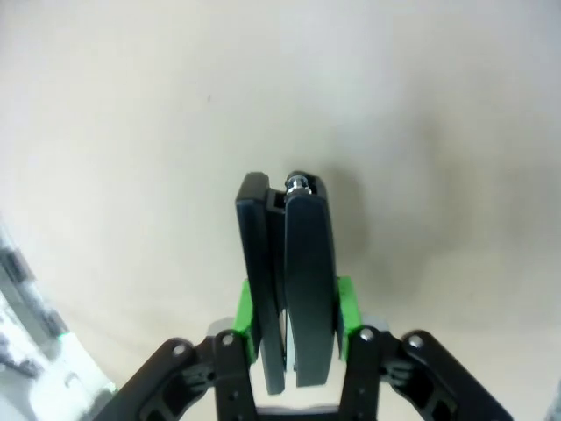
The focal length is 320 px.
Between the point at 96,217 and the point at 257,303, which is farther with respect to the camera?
the point at 96,217

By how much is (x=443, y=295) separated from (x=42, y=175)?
13.74 inches

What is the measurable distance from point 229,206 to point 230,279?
2.21 inches

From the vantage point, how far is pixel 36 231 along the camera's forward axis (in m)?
0.285

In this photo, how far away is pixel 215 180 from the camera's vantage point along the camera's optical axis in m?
0.187

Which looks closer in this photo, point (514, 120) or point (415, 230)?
point (514, 120)

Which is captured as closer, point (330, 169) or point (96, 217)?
point (330, 169)

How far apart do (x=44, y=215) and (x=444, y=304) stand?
0.368 meters

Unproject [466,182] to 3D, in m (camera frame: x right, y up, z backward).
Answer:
(0.096, 0.017, -0.143)

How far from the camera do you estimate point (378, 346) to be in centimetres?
9.7

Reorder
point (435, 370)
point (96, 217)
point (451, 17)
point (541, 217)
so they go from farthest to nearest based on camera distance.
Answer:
point (96, 217) > point (541, 217) > point (451, 17) > point (435, 370)

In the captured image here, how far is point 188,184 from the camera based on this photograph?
0.194 m

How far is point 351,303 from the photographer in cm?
12.3

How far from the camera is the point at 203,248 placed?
21.2 centimetres

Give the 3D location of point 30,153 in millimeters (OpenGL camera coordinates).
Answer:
(-247, 61, -236)

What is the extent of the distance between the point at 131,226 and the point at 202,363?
0.163 metres

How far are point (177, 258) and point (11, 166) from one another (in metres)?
0.243

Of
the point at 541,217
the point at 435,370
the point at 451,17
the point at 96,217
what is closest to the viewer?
the point at 435,370

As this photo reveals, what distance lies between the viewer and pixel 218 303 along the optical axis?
23.1 cm

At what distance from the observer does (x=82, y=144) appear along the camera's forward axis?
208 millimetres

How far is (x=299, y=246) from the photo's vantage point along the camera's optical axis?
114 millimetres

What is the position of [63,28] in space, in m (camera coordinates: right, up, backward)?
(-0.168, 0.145, -0.170)
